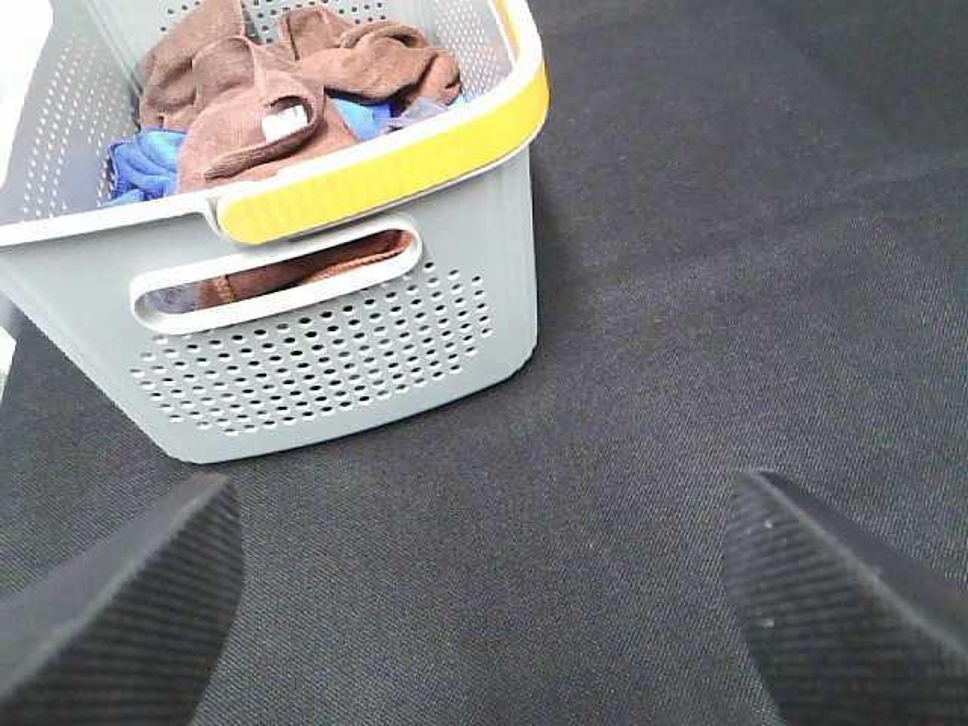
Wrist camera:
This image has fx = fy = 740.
Sighting down the gripper, is the grey perforated basket at pixel column 335, row 354 within 0.04 meters of that line? Reply YES or NO.
Answer:
NO
Forward distance along the gripper's pointing direction, fingertips to the reddish-brown plush towel at pixel column 248, row 99? Tell me briefly.
Answer:
It's 0.415 meters.
left or right to line up w/ the reddish-brown plush towel at pixel column 248, row 99? Tell me briefly.
Answer:
Going by the photo, left.
